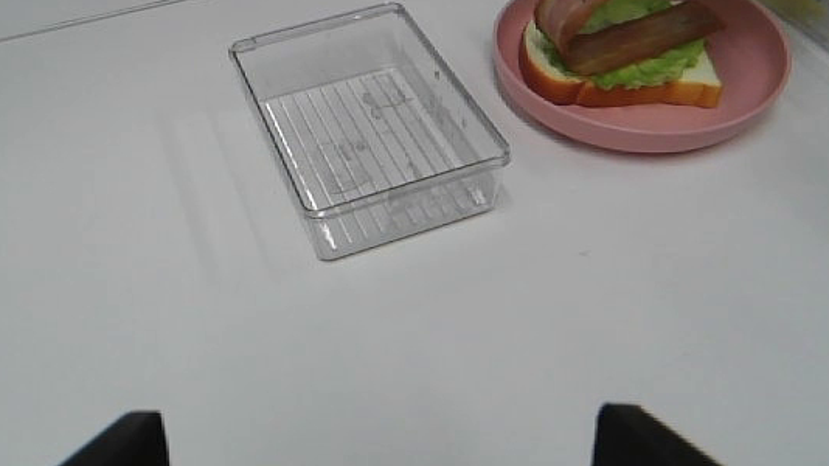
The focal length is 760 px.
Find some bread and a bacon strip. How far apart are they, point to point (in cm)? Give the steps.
Bread: at (696, 87), depth ≈ 54.0 cm
Bacon strip: at (617, 45), depth ≈ 55.4 cm
Difference across the image ≈ 6.1 cm
Depth difference = 55.4 − 54.0 = 1.4 cm
Distance = √(difference across the image² + depth difference²) = √(6.1² + 1.4²) = 6.3 cm
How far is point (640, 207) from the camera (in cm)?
49.5
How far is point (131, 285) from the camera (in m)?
0.47
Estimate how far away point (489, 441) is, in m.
0.39
